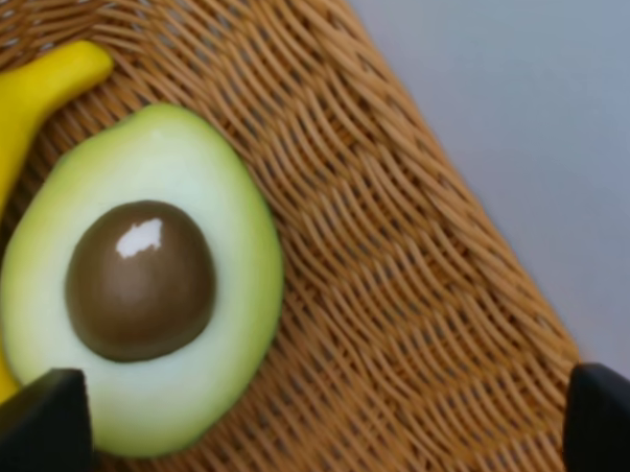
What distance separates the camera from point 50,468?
0.103 meters

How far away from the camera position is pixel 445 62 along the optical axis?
19.9 centimetres

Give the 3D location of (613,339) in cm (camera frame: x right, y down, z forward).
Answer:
(9.9, 3.4, 21.1)

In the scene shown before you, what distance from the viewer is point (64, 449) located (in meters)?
0.107

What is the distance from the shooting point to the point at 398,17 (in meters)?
0.198

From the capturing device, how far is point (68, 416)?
0.109 m

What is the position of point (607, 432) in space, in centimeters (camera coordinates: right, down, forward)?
(4.8, 3.2, 10.4)

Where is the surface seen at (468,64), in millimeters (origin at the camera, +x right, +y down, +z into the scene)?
(47, -53, 195)

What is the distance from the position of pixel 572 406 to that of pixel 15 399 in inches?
3.81

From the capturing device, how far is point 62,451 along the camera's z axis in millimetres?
107

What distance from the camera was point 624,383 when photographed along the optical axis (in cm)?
10.6

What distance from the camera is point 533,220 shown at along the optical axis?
0.206 metres

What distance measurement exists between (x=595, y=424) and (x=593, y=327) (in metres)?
0.114

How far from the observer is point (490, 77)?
193mm
